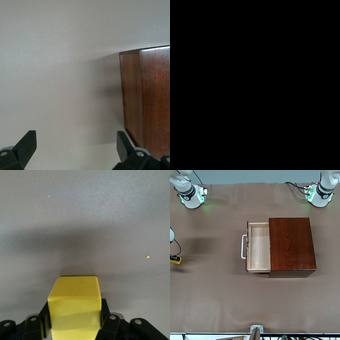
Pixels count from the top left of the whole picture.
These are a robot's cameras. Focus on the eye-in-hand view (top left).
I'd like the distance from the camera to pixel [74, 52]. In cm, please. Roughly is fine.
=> 56
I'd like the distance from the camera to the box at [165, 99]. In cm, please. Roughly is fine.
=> 38
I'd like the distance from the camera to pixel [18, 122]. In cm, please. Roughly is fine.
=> 61
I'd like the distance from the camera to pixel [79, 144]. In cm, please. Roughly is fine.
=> 64
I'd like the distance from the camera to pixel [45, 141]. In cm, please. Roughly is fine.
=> 63
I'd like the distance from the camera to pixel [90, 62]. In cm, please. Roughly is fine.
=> 57
